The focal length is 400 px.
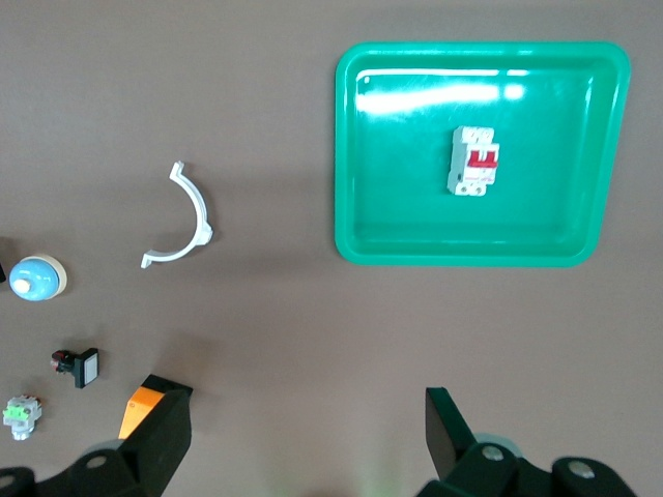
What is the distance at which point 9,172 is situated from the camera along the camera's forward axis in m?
0.527

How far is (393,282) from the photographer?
553 millimetres

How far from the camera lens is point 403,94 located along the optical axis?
1.594 feet

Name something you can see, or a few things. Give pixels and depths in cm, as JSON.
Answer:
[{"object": "tray", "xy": [393, 187], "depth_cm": 51.8}]

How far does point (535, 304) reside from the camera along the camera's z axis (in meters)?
0.556

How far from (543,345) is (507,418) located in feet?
0.435

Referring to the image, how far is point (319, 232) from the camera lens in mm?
538

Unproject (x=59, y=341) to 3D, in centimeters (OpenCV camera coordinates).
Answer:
(-41.3, 13.7, 59.7)

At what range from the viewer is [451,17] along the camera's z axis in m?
0.461

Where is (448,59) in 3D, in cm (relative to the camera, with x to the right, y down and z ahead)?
(13.1, -21.8, 45.6)

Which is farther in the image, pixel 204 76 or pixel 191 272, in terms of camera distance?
pixel 191 272

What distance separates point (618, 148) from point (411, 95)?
0.877 ft

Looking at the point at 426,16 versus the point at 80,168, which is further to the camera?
the point at 80,168

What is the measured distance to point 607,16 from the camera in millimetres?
455

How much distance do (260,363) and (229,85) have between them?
0.387m

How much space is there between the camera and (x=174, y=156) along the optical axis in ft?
1.692

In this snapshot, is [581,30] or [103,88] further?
[103,88]

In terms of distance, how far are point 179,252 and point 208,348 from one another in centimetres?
15.6
